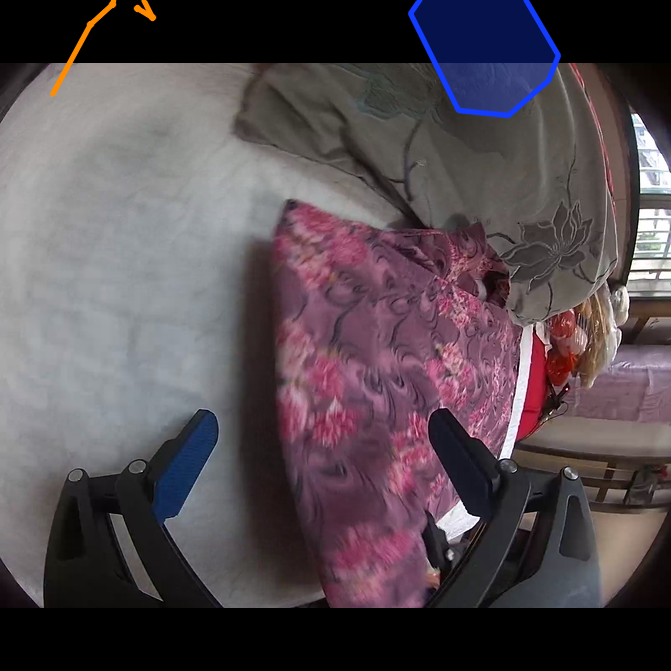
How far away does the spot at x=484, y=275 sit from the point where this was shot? approximately 22.9cm
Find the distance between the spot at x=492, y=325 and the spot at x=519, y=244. approximately 9.4cm
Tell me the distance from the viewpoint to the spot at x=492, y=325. approximately 24.1cm
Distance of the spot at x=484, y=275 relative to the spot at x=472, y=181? approximately 10.9cm
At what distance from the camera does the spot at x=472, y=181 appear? approximately 15.1cm
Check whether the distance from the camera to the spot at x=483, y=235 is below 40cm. yes
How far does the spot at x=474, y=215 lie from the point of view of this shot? approximately 17.3cm
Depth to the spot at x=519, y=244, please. approximately 19.8cm
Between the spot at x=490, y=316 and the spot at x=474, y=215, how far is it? approximately 11.4cm
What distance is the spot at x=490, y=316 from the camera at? approximately 23.7cm
